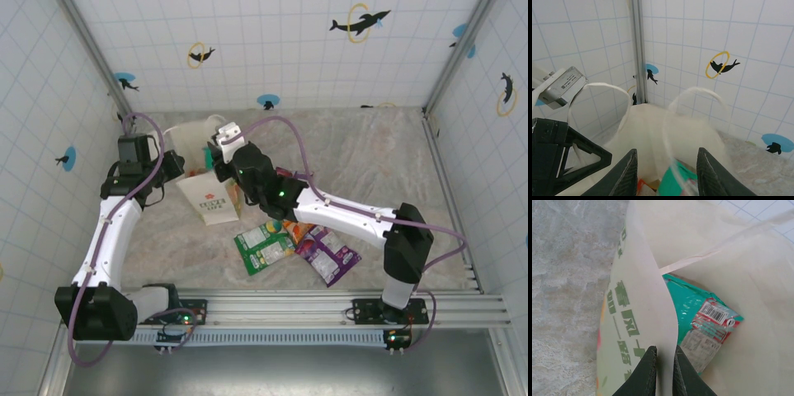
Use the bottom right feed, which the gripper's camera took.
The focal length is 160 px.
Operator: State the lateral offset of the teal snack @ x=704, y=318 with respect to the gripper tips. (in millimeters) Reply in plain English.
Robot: The arm's lateral step to align the jaws with the teal snack @ x=704, y=318 is 52 mm to the right.
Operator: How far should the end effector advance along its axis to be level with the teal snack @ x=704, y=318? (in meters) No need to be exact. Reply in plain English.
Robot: The gripper's remaining advance to be level with the teal snack @ x=704, y=318 is 0.10 m.
